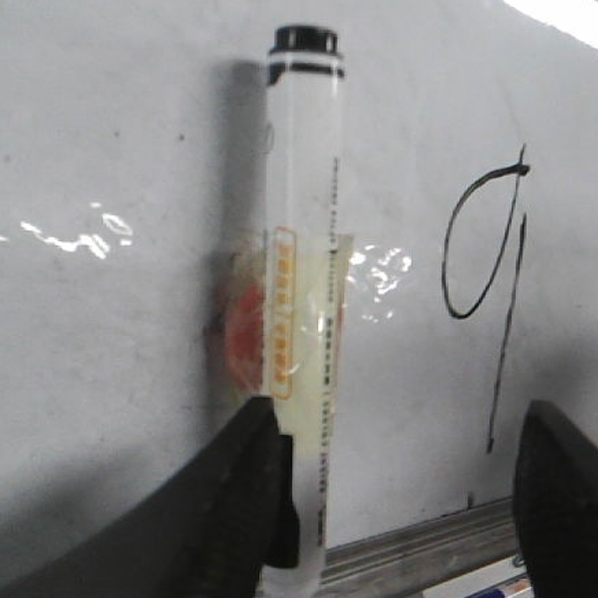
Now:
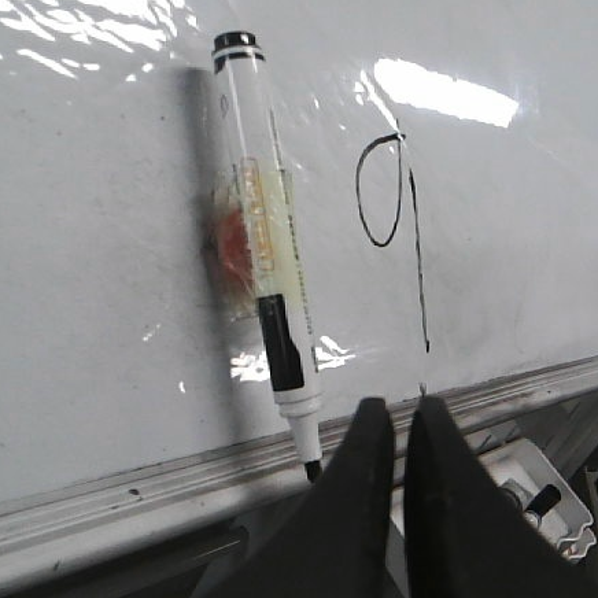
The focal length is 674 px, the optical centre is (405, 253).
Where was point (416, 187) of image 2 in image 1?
[526, 237]
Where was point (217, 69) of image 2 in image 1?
[270, 80]
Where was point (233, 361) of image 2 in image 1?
hidden
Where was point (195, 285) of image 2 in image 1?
[185, 380]
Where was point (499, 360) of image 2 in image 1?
hidden
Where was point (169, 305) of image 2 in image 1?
[140, 408]
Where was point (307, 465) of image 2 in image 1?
out of view
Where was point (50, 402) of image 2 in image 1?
out of view
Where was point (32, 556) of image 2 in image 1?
out of view
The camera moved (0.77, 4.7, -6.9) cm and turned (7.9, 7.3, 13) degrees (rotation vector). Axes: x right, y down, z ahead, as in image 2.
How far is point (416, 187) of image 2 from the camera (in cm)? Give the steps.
Same point in image 1: (526, 237)
Lens distortion: small
Corrected for the turn = (526, 237) rotated by (-7.9, -7.3, -13) degrees = (444, 312)
Parallax in y = 312 - 187 = 125 px
Pixels from centre = 312 - 253 = 59 px
Depth = (focal length * move down - pixels from centre * move ahead) / parallax = (674 * 4.7 - 59 * (-6.9)) / 125 = (3167.8 - (-407.1)) / 125 = 3574.9 / 125 = 28.6 cm
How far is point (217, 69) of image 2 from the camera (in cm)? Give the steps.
Same point in image 1: (270, 80)
Lens distortion: small
Corrected for the turn = (270, 80) rotated by (-7.9, -7.3, -13) degrees = (157, 216)
Parallax in y = 216 - 69 = 147 px
Pixels from centre = 216 - 253 = -37 px
Depth = (focal length * move down - pixels from centre * move ahead) / parallax = (674 * 4.7 - (-37) * (-6.9)) / 147 = (3167.8 - 255.3) / 147 = 2912.5 / 147 = 19.8 cm
